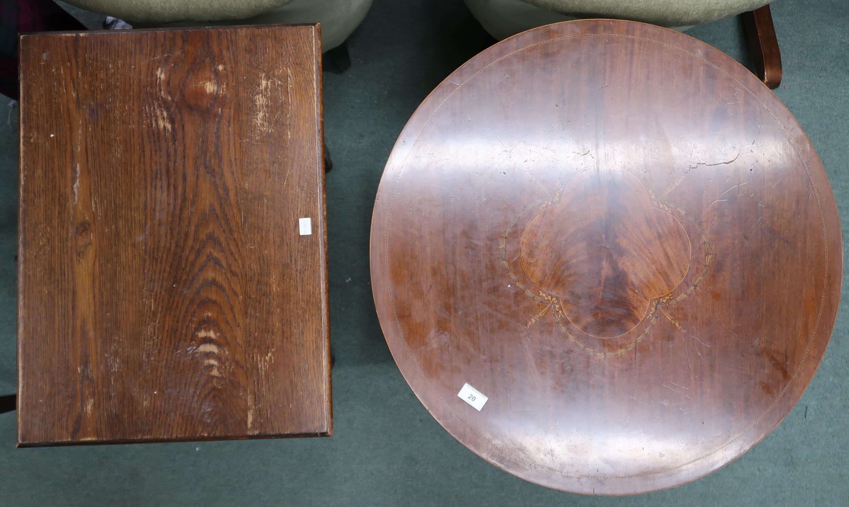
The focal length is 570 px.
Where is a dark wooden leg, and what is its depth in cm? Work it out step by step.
Position in the image: (763, 45)
Edges: (756, 9), (773, 88)
Size in pixels = √((773 − 756)² + (88 − 9)²) = 81 px
Physical size ≈ 17.5 cm
Depth = focal length × physical size / size in pixels = 570 × 17.5 / 81 = 123.1 cm
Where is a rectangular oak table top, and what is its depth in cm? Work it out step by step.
Position in the image: (170, 236)
Edges: (167, 440), (177, 29)
Size in pixels = √((177 − 167)² + (440 − 29)²) = 411 px
Physical size ≈ 56.4 cm
Depth = focal length × physical size / size in pixels = 570 × 56.4 / 411 = 78.2 cm
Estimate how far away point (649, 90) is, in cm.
80.0
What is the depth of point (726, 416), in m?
0.795
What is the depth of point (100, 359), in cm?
78.1
